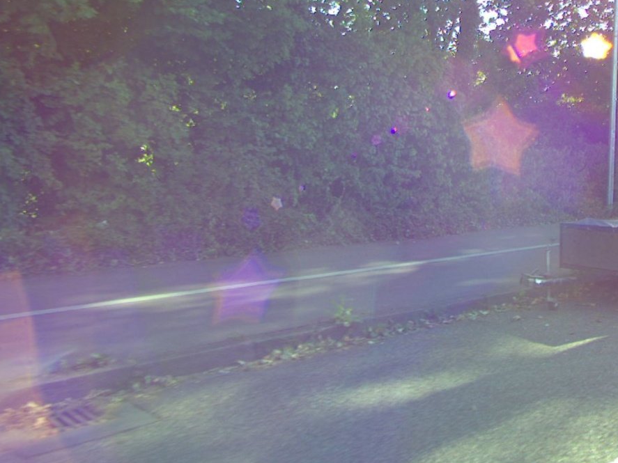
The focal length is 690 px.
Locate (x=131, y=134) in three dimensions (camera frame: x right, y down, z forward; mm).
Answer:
(-2252, -1198, 8776)

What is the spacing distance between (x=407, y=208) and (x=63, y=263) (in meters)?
5.95

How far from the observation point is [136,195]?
9.14 m

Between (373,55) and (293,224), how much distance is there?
11.0ft

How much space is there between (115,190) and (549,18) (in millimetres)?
25786

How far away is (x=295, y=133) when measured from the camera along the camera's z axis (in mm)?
10334

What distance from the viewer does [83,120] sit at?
8.41 metres

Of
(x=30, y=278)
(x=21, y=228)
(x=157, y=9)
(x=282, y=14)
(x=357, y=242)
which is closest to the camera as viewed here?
(x=30, y=278)

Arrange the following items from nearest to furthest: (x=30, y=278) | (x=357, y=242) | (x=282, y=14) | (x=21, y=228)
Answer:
(x=30, y=278) < (x=21, y=228) < (x=282, y=14) < (x=357, y=242)

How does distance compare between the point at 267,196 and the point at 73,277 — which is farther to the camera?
the point at 267,196

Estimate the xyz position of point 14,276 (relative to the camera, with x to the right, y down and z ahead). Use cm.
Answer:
(-308, 45, 741)

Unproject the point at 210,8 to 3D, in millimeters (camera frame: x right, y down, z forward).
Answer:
(-1462, -3210, 10098)

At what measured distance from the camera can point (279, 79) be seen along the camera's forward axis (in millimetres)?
10951

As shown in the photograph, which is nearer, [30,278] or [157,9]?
[30,278]

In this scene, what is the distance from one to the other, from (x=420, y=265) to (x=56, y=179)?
459 cm

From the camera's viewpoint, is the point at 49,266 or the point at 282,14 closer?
the point at 49,266

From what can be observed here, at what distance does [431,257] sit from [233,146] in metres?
3.17

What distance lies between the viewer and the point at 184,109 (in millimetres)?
9108

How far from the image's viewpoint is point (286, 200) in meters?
10.6

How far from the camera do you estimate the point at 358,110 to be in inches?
440

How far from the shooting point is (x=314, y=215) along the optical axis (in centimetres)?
1053

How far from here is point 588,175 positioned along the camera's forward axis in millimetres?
16405

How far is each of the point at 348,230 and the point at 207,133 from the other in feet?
8.52
